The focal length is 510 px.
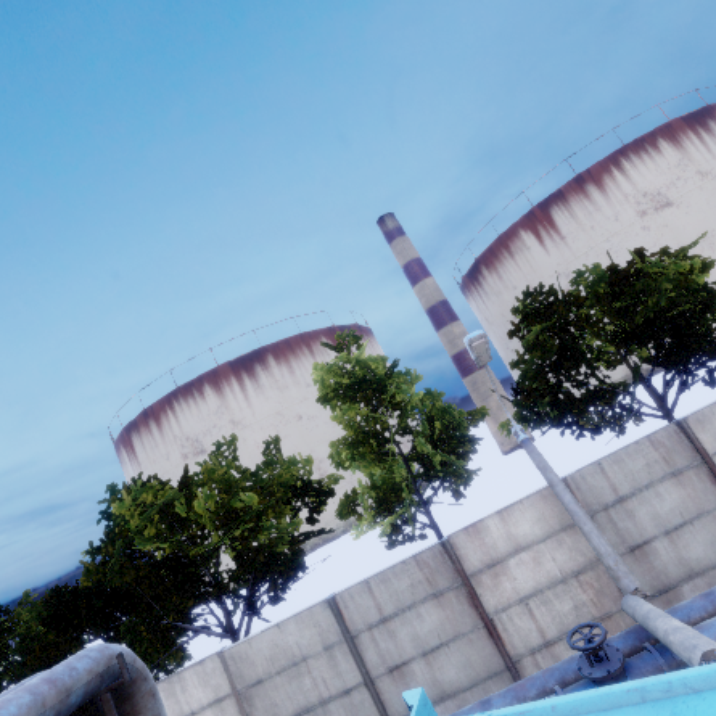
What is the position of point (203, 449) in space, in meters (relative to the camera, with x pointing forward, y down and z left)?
(76.66, 13.88, 23.52)

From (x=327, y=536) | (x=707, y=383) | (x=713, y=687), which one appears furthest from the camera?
(x=327, y=536)

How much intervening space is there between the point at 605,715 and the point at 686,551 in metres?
7.60

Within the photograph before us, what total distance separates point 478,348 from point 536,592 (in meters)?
5.42

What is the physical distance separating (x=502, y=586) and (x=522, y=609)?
1.90ft

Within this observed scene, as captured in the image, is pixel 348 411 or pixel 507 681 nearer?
pixel 507 681

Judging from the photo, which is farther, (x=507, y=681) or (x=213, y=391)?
(x=213, y=391)

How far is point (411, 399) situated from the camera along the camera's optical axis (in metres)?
18.9

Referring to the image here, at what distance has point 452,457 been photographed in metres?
16.2

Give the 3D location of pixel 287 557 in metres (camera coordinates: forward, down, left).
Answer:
(15.25, 5.91, 2.15)

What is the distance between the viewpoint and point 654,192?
75218mm

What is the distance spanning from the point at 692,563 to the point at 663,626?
3744 mm

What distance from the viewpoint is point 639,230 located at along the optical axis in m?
75.6

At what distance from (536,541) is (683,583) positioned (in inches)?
116

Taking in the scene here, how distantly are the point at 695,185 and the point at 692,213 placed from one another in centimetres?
419

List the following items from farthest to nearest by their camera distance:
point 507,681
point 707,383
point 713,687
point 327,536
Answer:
point 327,536, point 707,383, point 507,681, point 713,687

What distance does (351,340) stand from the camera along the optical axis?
19.2 meters

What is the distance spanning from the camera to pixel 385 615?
1156 centimetres

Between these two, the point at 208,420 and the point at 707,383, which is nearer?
the point at 707,383

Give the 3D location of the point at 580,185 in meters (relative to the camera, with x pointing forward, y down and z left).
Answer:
(78.59, -25.78, -32.99)

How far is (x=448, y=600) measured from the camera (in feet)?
37.7

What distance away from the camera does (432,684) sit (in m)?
11.3

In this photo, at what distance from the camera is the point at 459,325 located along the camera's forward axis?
7300cm
